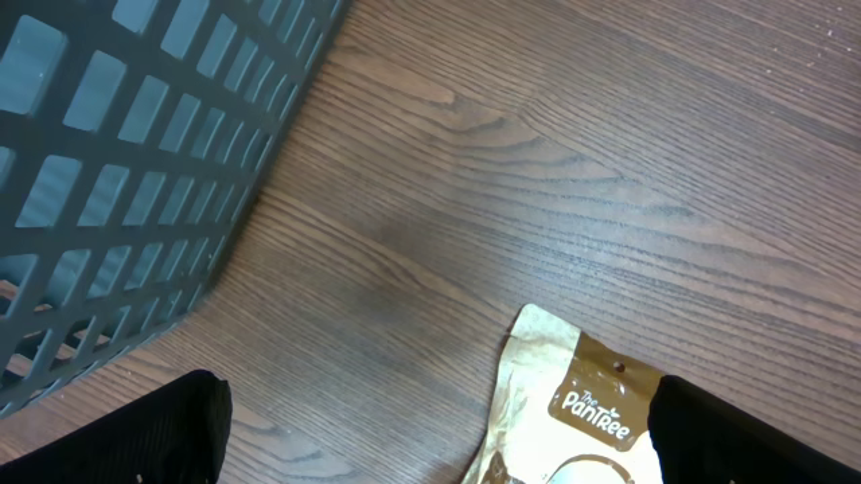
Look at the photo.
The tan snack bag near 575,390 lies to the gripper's right.
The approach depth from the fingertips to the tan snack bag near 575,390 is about 5.8 inches.
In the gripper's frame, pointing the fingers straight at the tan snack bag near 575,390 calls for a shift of 3.8 inches to the right and 5.7 inches down.
